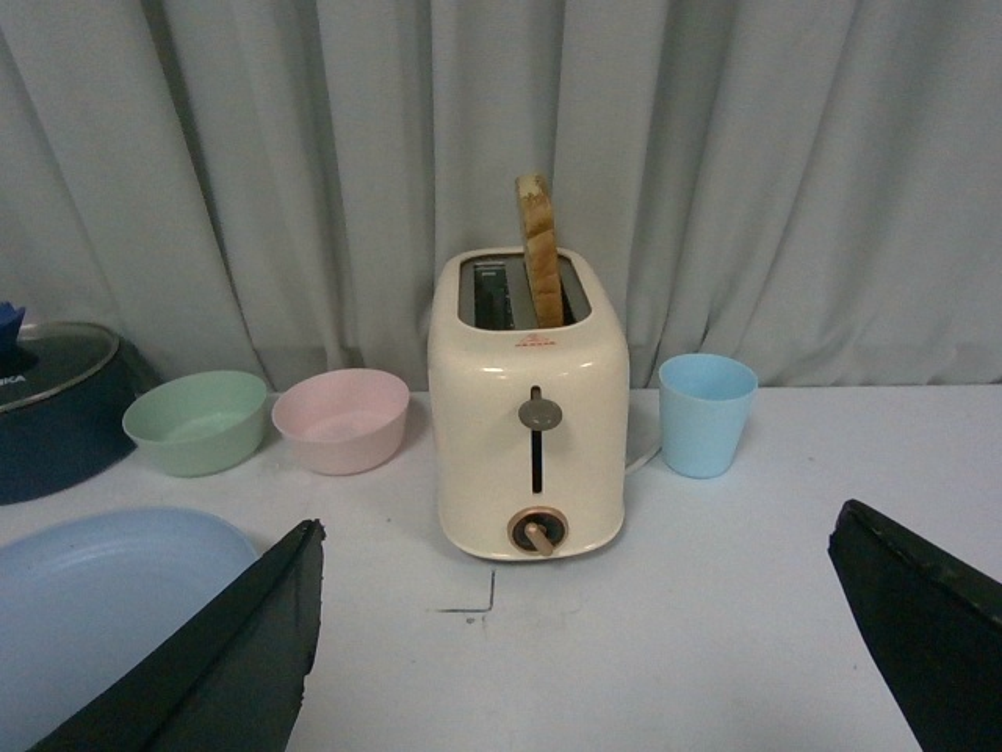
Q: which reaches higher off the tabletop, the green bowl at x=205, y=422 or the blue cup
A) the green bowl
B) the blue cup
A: B
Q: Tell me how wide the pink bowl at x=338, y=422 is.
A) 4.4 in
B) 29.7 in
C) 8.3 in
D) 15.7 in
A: A
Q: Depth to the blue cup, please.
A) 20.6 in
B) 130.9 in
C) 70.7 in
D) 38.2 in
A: A
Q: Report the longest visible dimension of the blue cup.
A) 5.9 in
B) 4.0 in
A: B
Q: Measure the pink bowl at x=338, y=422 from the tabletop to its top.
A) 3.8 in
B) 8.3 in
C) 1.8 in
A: C
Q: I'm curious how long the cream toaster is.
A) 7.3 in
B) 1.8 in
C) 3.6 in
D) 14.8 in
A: A
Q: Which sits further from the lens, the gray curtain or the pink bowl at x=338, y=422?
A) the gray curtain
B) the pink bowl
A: B
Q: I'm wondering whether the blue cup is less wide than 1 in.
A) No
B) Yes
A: A
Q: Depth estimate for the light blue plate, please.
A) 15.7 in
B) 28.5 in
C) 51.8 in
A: A
